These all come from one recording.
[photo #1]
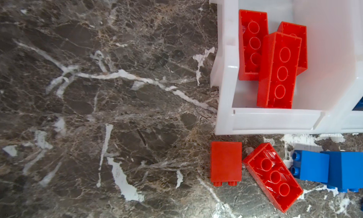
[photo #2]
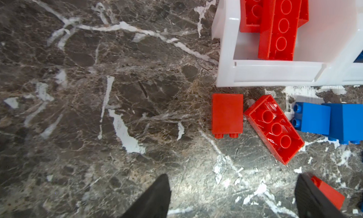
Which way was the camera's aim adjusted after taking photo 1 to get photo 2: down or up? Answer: down
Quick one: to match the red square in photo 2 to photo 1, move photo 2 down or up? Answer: down
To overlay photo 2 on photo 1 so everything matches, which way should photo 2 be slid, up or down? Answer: down
